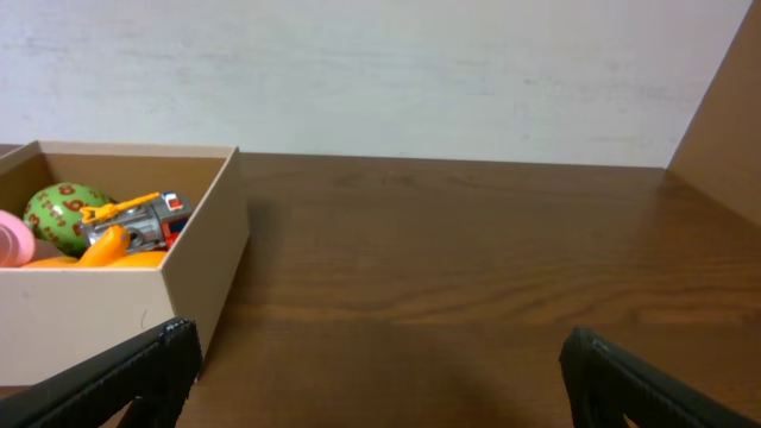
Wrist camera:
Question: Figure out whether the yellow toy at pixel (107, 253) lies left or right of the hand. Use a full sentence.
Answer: To grasp the yellow toy at pixel (107, 253), the jaws have to slide left.

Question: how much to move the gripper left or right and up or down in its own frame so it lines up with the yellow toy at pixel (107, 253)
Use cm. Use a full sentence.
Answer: To center the yellow toy at pixel (107, 253) on the tool axis, the gripper moves 19.7 centimeters to the left and 7.2 centimeters down.

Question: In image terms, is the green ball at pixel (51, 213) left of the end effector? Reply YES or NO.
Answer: YES

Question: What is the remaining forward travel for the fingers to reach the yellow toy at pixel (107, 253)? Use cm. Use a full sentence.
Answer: The remaining forward travel before the fingers are even with the yellow toy at pixel (107, 253) is 16.8 centimeters.

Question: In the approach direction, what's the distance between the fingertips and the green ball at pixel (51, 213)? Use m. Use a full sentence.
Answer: In the gripper's forward direction, the gap from the tips to the green ball at pixel (51, 213) measures 0.220 meters.

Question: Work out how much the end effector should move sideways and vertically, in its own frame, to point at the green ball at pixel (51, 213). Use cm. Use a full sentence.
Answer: The in-plane displacement from the gripper axis to the green ball at pixel (51, 213) amounts to 27.8 centimeters to the left and 6.4 centimeters down.

